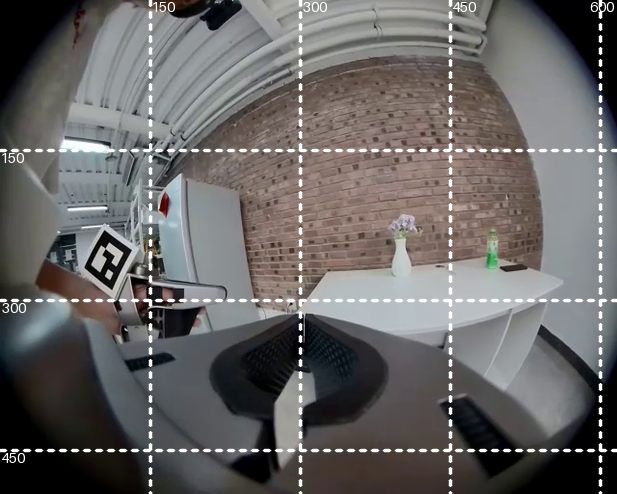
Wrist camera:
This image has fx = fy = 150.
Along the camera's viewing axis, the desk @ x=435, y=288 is 48 centimetres out.
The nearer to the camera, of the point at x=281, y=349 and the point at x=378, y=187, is the point at x=281, y=349.
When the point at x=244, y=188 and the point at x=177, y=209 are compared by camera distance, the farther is the point at x=244, y=188.
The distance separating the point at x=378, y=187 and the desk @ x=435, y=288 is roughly 67 centimetres.
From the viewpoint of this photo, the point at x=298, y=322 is 10 centimetres away.
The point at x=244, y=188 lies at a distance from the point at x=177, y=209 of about 65 centimetres.
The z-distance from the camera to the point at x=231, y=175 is 131 centimetres.
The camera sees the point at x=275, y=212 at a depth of 116 centimetres.
